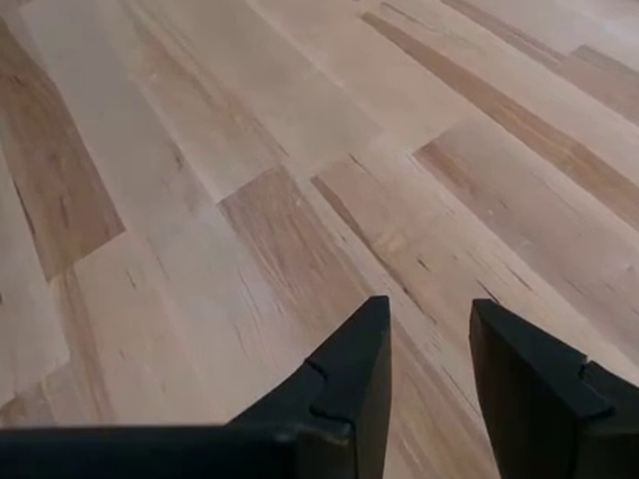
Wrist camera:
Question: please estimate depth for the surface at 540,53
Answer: About 25.5 cm.

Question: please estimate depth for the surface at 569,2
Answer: About 26.9 cm.

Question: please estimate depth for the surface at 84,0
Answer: About 40.9 cm.

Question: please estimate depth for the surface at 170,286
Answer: About 24.4 cm.

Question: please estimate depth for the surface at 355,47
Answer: About 29.7 cm.

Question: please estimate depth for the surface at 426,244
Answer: About 21.6 cm.

